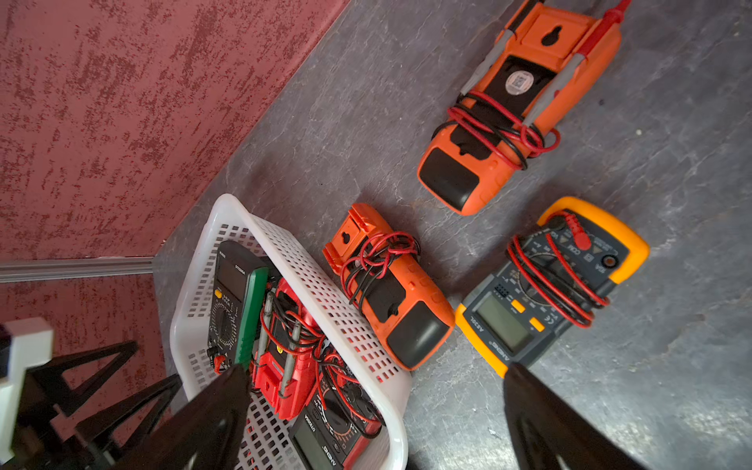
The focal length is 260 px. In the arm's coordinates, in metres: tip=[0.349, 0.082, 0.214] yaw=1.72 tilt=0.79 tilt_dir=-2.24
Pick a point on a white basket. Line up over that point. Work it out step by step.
White basket: at (267, 451)
Spot straight below the gripper: (482, 306)
Error right in the picture ≈ -0.267 m
Error up in the picture ≈ -0.202 m
Picture right, in the arm's axes = (cos(yaw), sin(yaw)) = (cos(1.72), sin(1.72)) = (-0.149, 0.989)
Picture up, in the arm's axes = (-sin(yaw), cos(yaw)) = (-0.989, -0.149)
Move = error right × picture right + error up × picture up = -0.267 × (-0.149, 0.989) + (-0.202) × (-0.989, -0.149) = (0.240, -0.234) m
Goal = tip + move = (0.349, 0.082) + (0.240, -0.234) = (0.589, -0.152) m
Length of the move = √(0.240² + (-0.234)²) = 0.335 m
Lined up already (within 0.02 m)? 0.335 ≥ 0.02, so no
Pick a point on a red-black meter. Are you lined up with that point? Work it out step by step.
Red-black meter: at (286, 369)
Spot straight below the gripper: (482, 306)
Error right in the picture ≈ -0.220 m
Error up in the picture ≈ -0.088 m
Picture right, in the arm's axes = (cos(yaw), sin(yaw)) = (cos(1.72), sin(1.72)) = (-0.149, 0.989)
Picture up, in the arm's axes = (-sin(yaw), cos(yaw)) = (-0.989, -0.149)
Move = error right × picture right + error up × picture up = -0.220 × (-0.149, 0.989) + (-0.088) × (-0.989, -0.149) = (0.120, -0.204) m
Goal = tip + move = (0.349, 0.082) + (0.120, -0.204) = (0.469, -0.122) m
Length of the move = √(0.120² + (-0.204)²) = 0.237 m
Lined up (within 0.02 m)? 0.237 ≥ 0.02, so no
